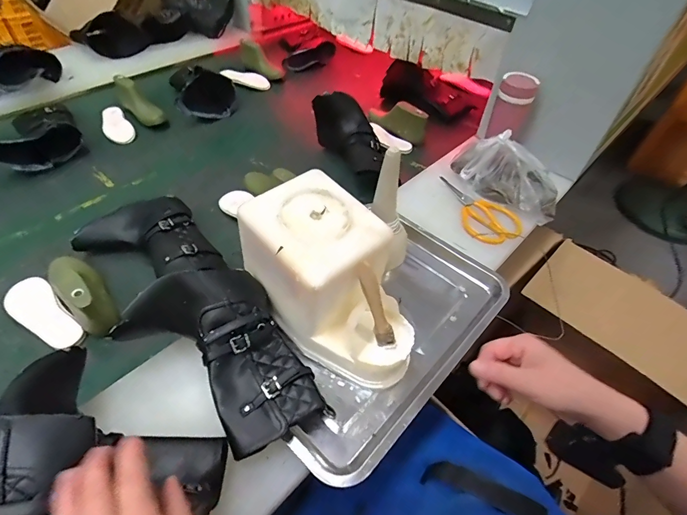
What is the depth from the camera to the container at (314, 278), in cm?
48.0
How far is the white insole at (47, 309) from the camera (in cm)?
57.8
